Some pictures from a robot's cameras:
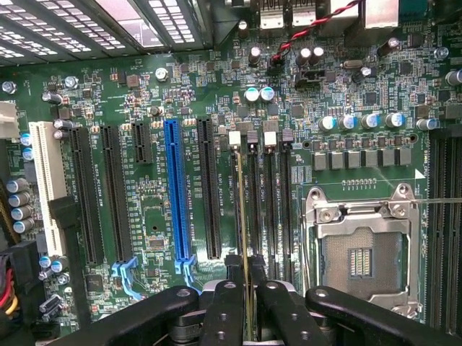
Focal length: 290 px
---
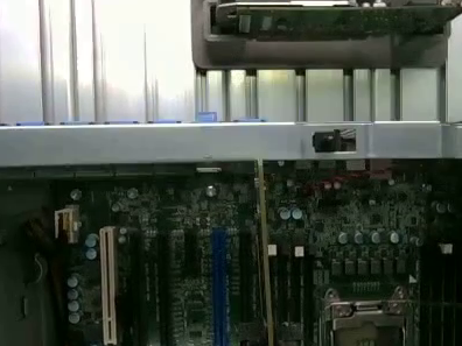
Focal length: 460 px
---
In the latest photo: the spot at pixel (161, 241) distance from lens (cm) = 35
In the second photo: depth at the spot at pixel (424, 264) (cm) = 36
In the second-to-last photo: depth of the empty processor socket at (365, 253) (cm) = 19
